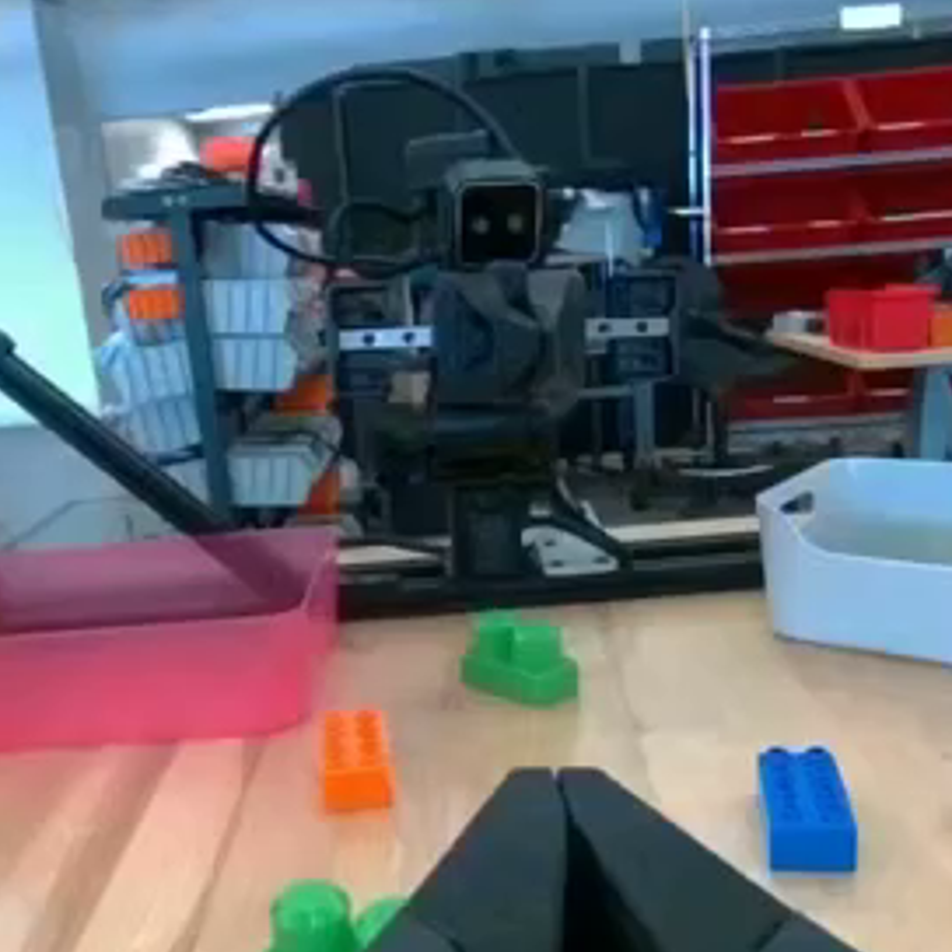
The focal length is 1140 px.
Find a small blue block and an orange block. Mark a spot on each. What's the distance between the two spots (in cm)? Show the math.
Small blue block: pixel (799, 775), depth ≈ 45.9 cm
Orange block: pixel (355, 740), depth ≈ 52.8 cm
Gap across the image ≈ 18.6 cm
Depth gap = 52.8 - 45.9 = 6.9 cm
Distance = √(gap across the image² + depth gap²) = √(18.6² + 6.9²) = 19.8 cm
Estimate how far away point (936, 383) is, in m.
2.685
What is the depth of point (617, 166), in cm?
412.2
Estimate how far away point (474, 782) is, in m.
0.520
